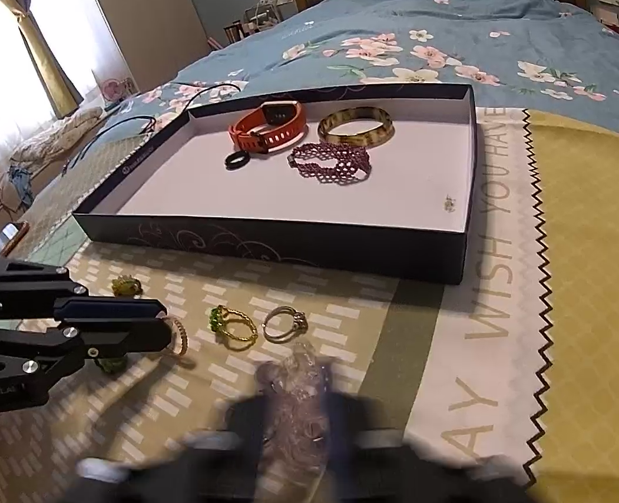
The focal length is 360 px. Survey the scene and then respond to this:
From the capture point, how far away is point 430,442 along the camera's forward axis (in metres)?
0.111

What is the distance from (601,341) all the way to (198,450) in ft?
0.522

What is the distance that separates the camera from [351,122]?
30.4 centimetres

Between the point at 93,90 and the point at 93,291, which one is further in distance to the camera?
the point at 93,90

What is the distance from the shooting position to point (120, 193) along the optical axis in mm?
306

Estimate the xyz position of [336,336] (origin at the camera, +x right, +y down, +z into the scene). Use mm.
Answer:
(12, 37, 156)

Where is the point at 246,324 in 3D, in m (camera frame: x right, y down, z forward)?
(-0.031, 0.036, 0.173)

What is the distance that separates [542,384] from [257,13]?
9.180ft

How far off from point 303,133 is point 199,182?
0.328ft

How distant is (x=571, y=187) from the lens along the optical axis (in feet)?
0.604

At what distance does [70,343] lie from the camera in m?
0.127

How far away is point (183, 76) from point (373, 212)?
1193mm

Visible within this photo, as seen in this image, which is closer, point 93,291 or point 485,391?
point 485,391

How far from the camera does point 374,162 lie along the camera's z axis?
0.813 feet

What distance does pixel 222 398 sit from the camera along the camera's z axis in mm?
145

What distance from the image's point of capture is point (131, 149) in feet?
1.418

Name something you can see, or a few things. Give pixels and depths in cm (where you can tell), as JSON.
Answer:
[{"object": "blue floral quilt", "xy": [439, 40], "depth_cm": 73.4}, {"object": "dark box lid", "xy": [291, 238], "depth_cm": 17.9}, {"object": "clear bead bracelet", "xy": [297, 394]}]

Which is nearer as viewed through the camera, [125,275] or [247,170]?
[125,275]
